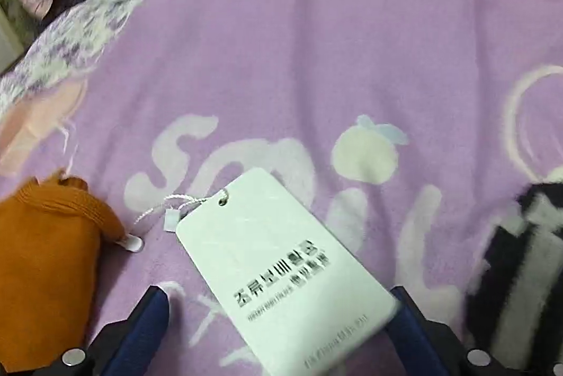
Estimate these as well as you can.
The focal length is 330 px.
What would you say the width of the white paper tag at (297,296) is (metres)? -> 0.048 metres
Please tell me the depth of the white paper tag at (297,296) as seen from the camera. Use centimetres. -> 10.9 centimetres
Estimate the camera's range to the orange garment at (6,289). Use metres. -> 0.103 metres
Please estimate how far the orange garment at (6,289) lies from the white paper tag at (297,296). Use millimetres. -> 126 millimetres
